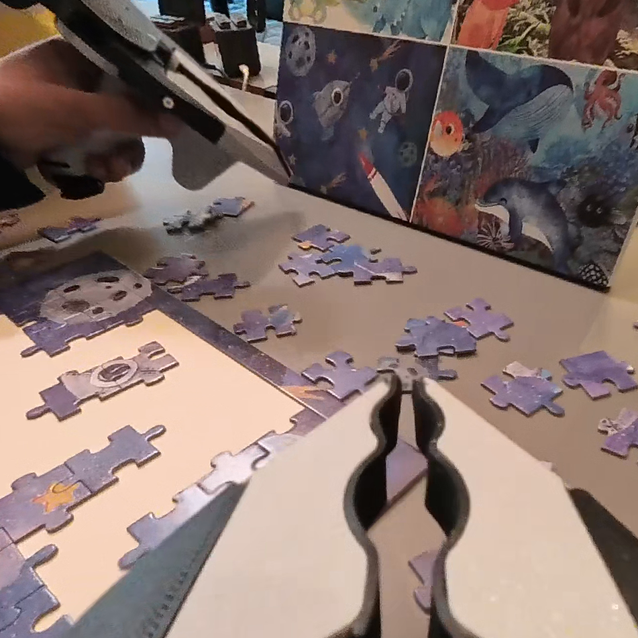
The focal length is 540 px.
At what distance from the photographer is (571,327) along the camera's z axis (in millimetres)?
290

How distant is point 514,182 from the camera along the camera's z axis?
0.349m

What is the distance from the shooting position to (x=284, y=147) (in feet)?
1.584

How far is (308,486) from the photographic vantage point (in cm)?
9.2

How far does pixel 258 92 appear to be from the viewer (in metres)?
0.751

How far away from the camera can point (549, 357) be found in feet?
0.886

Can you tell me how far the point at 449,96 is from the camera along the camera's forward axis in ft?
1.237
